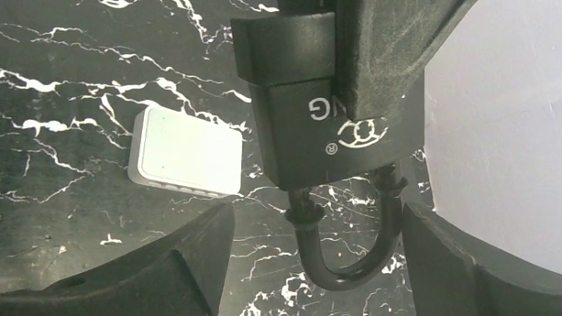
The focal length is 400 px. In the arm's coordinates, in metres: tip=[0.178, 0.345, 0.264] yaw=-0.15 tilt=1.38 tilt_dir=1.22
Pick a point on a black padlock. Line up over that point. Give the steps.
Black padlock: pixel (320, 149)
Going straight down, the gripper lands at: (301, 205)
Error right in the image ≈ -0.029 m, ignoring height (the point only appears right of the landing spot because of the viewpoint)
Error up in the image ≈ 0.002 m
Image right, in the arm's axes = (cos(yaw), sin(yaw)) = (cos(-0.15), sin(-0.15)) = (0.989, -0.149)
Image up, in the arm's axes = (-sin(yaw), cos(yaw)) = (0.149, 0.989)
Move = error right × image right + error up × image up = -0.029 × (0.989, -0.149) + 0.002 × (0.149, 0.989) = (-0.028, 0.006) m
Target = tip + move = (0.178, 0.345) + (-0.028, 0.006) = (0.150, 0.351) m
Length of the move = √((-0.028)² + 0.006²) = 0.029 m
Lined up before the move (within 0.02 m)? 0.029 ≥ 0.02, so no
